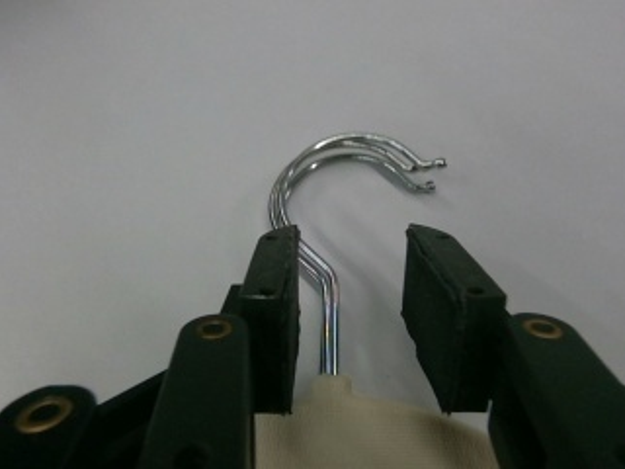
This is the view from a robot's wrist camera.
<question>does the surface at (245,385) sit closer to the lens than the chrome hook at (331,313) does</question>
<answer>Yes</answer>
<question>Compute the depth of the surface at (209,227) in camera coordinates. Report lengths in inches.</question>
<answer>5.7 in.</answer>
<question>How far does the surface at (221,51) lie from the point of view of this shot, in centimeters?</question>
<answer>Around 18.2 cm.</answer>
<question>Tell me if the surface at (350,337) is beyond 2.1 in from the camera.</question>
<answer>Yes</answer>
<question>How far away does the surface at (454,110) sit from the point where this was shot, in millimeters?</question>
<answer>Close to 155 mm.</answer>
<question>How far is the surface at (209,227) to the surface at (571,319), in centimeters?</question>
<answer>Somewhere around 11.4 cm.</answer>
